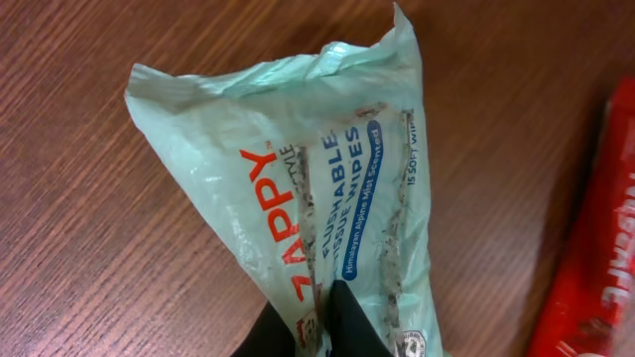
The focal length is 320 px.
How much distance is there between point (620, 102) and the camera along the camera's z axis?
0.386 feet

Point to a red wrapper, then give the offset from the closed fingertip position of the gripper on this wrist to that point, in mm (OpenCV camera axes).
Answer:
(595, 238), offset (102, -13, 21)

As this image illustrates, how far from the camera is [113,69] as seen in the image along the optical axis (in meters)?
0.115

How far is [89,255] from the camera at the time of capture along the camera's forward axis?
11.6cm

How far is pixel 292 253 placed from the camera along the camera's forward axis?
0.070m

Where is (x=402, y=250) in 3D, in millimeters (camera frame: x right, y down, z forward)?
(30, 25, 110)

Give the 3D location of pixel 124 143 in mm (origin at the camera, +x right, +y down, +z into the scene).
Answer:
(-69, -13, 116)

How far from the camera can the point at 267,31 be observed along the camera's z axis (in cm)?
11.7

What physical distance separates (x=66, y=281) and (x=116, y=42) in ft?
0.290

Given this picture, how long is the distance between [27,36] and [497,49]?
17.2cm

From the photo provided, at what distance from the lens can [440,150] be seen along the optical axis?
122mm

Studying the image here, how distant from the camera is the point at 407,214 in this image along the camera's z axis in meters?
0.109

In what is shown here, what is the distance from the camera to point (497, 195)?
124 mm

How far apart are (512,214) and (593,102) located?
0.055 m

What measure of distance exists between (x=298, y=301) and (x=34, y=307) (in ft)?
0.360
